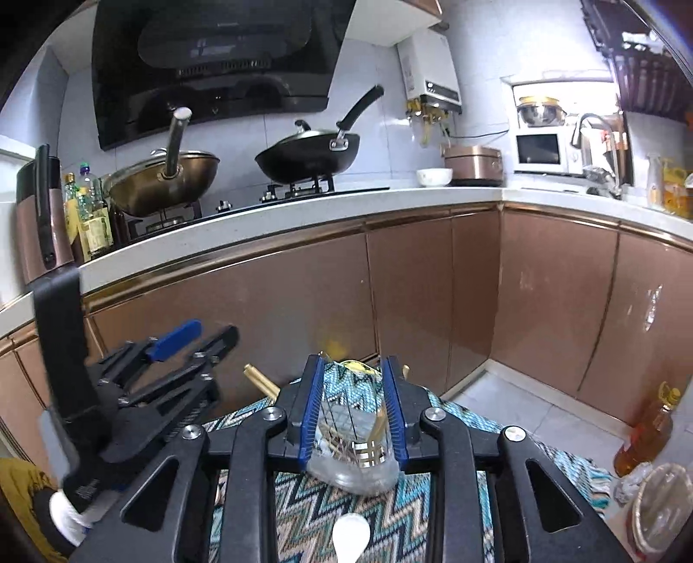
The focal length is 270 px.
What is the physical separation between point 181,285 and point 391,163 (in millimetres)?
1122

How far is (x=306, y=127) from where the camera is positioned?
2.253ft

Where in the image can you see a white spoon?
(351,535)

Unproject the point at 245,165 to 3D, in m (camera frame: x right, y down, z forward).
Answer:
(-0.396, -0.481, 0.851)

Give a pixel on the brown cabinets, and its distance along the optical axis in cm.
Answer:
(433, 293), 70.7 cm

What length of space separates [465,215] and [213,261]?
661mm

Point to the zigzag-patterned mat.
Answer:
(390, 506)

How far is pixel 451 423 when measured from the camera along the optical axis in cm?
7.6

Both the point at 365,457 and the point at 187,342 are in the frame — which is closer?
the point at 187,342

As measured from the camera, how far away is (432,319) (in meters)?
0.734

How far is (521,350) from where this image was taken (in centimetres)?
89.1

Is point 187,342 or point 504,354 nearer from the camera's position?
point 187,342

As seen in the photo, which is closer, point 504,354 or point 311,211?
point 311,211

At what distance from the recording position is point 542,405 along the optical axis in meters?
0.821

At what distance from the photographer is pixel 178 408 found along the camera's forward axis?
105mm

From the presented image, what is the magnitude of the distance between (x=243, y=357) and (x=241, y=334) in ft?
0.152

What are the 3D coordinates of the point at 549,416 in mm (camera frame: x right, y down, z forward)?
(775, 480, 757)

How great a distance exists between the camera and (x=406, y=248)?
608 millimetres

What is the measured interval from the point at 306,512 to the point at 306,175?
0.751 meters

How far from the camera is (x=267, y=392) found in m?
0.283
